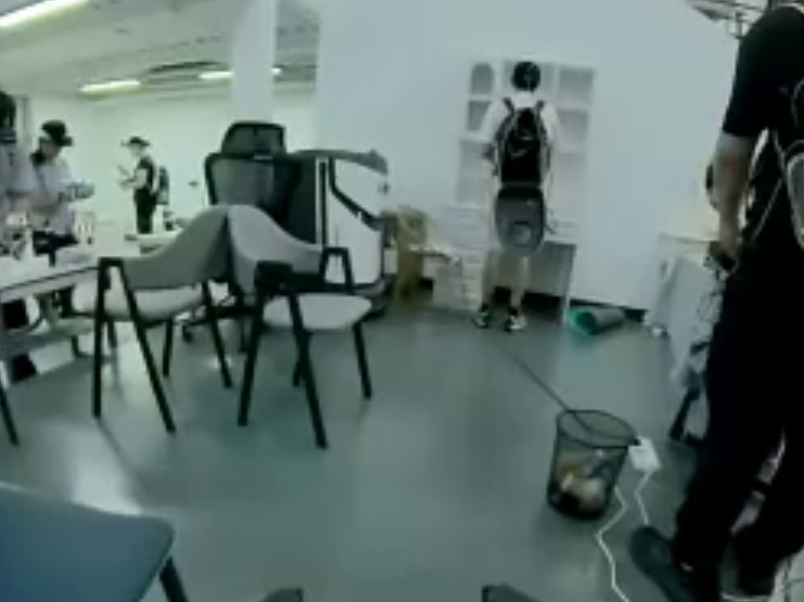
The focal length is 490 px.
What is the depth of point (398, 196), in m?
4.382
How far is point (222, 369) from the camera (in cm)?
232.9
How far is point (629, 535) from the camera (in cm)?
147.0
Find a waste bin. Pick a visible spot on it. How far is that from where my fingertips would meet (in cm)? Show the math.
Where the fingertips would meet: pixel (435, 578), depth ≈ 11.0 cm
Waste bin: pixel (597, 444), depth ≈ 150.2 cm
Forward = object depth - fingertip depth = 150.2 - 11.0 = 139.2 cm
Right of the fingertips ≈ 62.0 cm
Down from the fingertips ≈ 24.1 cm
Distance = √(forward² + right² + down²) = √(139.2² + 62.0² + 24.1²) = 154.3 cm
